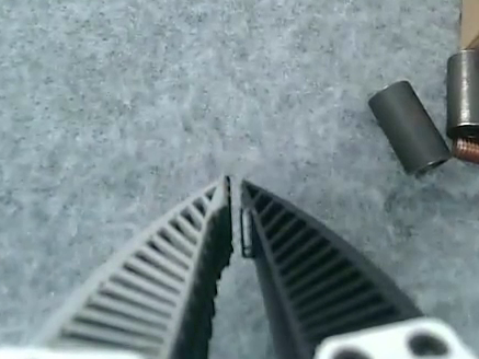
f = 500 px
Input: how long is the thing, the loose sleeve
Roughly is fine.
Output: Looks like 3 cm.
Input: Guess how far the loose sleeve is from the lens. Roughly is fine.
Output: The loose sleeve sits about 17 cm away.
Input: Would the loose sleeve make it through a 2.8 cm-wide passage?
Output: yes
